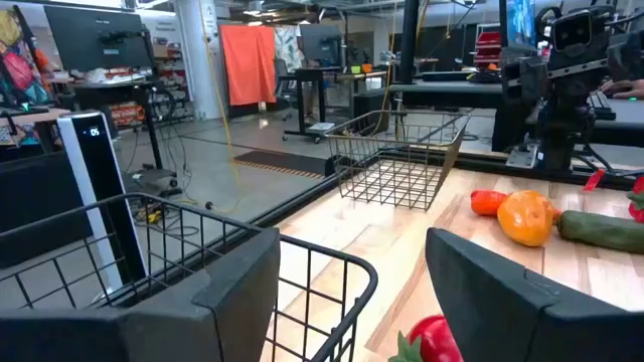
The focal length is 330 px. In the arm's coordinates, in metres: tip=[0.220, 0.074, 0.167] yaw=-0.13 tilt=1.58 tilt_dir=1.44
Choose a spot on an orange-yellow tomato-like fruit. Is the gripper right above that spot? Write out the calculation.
Orange-yellow tomato-like fruit: at (526, 210)
Going straight down, the gripper lands: below the picture
Error right in the picture ≈ 0.250 m
Error up in the picture ≈ 0.291 m
Picture right, in the arm's axes = (cos(yaw), sin(yaw)) = (cos(-0.13), sin(-0.13)) = (0.992, -0.130)
Picture up, in the arm's axes = (-sin(yaw), cos(yaw)) = (0.130, 0.992)
Move = error right * picture right + error up * picture up = 0.250 * (0.992, -0.130) + 0.291 * (0.130, 0.992) = (0.286, 0.256) m
New position = tip + move = (0.220, 0.074) + (0.286, 0.256) = (0.506, 0.330) m
Length of the move = sqrt(0.286^2 + 0.256^2) = 0.384 m
Lined up (within 0.02 m)? 0.384 >= 0.02, so no
